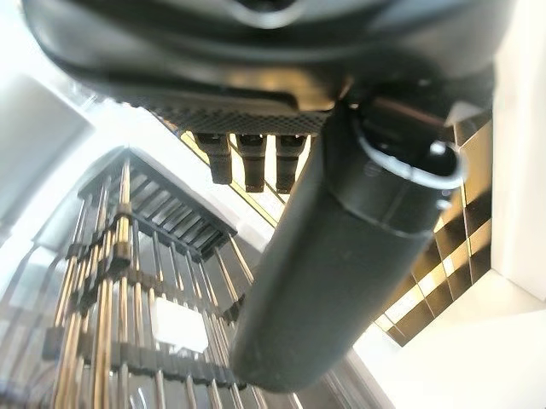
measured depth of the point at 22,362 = 0.261 meters
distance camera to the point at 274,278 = 0.061 meters
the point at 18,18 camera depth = 0.233 meters
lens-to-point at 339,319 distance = 0.063 meters
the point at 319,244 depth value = 0.053 meters
